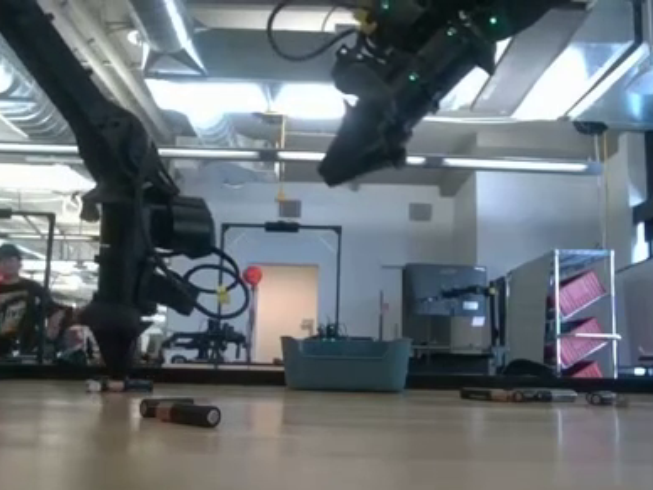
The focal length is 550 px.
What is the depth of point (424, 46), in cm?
57.0
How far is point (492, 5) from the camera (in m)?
0.54
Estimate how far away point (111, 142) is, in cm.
58.5
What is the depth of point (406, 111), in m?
0.57
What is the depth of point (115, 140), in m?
0.59
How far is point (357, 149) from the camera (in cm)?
56.4
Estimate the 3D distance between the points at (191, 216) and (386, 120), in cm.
26.8
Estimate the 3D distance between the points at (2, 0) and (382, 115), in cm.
37.4
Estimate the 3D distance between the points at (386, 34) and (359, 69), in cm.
13.1
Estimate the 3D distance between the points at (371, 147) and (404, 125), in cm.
4.5
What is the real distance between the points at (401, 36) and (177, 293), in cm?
37.2
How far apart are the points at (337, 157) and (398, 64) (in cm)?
11.5
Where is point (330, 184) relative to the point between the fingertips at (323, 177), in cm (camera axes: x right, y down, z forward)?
0.7, 0.4, 1.6
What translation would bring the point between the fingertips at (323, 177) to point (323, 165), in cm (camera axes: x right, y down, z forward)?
0.0, -0.7, -2.3
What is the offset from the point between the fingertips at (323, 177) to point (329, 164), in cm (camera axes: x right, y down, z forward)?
0.6, -0.8, -2.6
